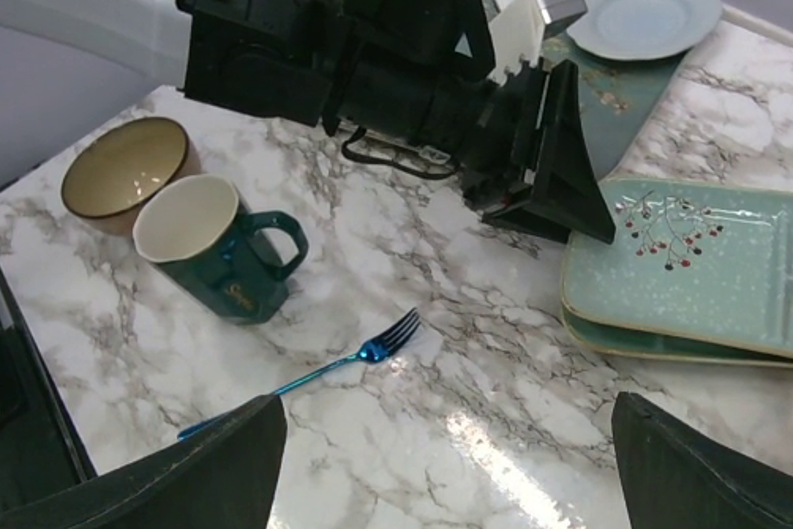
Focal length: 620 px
(1) The plate at column 785, row 275 or the dark mug: which is more compact in the real world?
a. the plate
b. the dark mug
Solution: b
(2) What horizontal direction, left or right, takes the dark mug to the plate at column 785, row 275 in this picture?
a. right
b. left
Solution: a
(3) in this photo, which way does the tan bowl at column 146, row 153 have to slide to end up at the plate at column 785, row 275: right or left?
a. left
b. right
Solution: b
(4) i need to know: does the tan bowl at column 146, row 153 go farther from the camera or closer to the camera when it's moved to the plate at column 785, row 275?
a. closer
b. farther
Solution: a
(5) When the tan bowl at column 146, row 153 is moved to the plate at column 785, row 275, is the motion up or down in the image?
a. up
b. down
Solution: b
